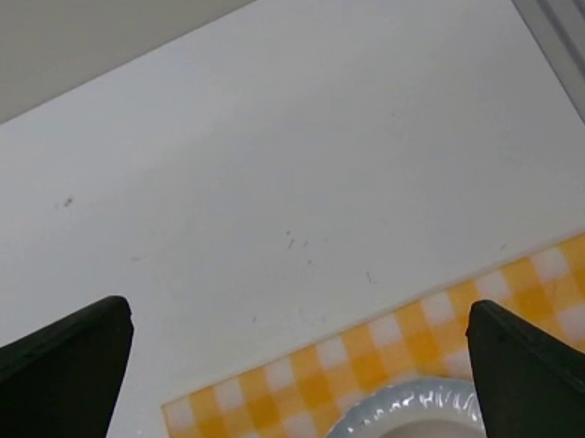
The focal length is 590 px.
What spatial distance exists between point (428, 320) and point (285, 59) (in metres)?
0.32

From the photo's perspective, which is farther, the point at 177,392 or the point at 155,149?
the point at 155,149

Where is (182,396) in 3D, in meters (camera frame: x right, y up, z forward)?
(-0.103, -0.167, 0.553)

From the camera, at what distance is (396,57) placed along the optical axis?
1.978 feet

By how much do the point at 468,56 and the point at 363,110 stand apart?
0.380ft

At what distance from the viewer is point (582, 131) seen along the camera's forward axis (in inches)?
20.51

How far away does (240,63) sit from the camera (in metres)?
0.66

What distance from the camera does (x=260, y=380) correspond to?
0.52 m

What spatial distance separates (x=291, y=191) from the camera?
590mm

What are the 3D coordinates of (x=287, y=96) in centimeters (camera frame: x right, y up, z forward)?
(-0.5, 12.9, 62.8)

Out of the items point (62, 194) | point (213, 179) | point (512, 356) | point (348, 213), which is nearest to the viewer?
point (512, 356)

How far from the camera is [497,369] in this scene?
12.0 centimetres

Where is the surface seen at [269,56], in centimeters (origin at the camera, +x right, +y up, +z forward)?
(-2.5, 17.8, 65.1)

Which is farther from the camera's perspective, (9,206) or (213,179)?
(9,206)

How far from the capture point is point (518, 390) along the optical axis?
0.11m

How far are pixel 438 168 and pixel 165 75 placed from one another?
0.33 m

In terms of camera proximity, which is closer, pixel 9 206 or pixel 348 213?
pixel 348 213

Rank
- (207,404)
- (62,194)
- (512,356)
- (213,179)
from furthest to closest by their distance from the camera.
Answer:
1. (62,194)
2. (213,179)
3. (207,404)
4. (512,356)

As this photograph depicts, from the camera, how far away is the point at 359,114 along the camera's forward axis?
1.951ft

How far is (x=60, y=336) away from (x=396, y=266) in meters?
0.44

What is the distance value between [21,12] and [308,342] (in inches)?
16.96

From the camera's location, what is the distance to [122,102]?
0.69 metres

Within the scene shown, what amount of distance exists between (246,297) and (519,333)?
467 mm
